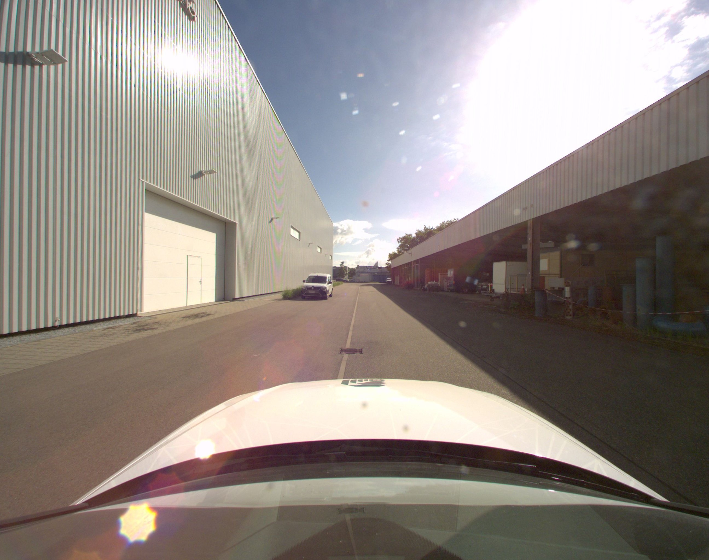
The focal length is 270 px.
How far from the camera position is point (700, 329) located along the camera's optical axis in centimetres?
600

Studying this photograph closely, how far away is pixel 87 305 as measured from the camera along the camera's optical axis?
6951 millimetres

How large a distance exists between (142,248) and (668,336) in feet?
48.0

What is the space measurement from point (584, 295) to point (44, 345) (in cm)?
1605

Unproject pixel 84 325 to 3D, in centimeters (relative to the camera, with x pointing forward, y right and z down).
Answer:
(698, -722, 121)

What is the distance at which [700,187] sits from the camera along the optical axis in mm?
10736

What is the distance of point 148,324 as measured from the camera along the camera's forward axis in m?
7.52

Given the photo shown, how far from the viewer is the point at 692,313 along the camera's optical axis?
642 centimetres

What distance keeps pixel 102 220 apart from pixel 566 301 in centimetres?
1443

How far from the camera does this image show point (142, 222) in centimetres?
864

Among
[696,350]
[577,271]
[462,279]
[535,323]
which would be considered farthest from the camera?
[462,279]

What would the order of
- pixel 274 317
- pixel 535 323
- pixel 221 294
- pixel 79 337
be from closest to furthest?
pixel 79 337 → pixel 535 323 → pixel 274 317 → pixel 221 294

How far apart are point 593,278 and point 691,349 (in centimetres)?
533

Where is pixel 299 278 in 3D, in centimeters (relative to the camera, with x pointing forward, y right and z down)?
(3030, -685, 4)

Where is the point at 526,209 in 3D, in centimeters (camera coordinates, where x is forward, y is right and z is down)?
(1147, 724, -297)

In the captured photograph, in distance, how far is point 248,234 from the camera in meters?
16.7

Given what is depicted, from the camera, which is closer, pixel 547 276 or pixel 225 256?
pixel 547 276

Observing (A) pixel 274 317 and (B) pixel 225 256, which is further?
(B) pixel 225 256

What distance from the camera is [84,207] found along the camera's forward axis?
6.82m

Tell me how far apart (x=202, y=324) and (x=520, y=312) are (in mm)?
11351

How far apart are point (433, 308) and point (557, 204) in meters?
6.28

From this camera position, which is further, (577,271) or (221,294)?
(221,294)

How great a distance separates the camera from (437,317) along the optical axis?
384 inches
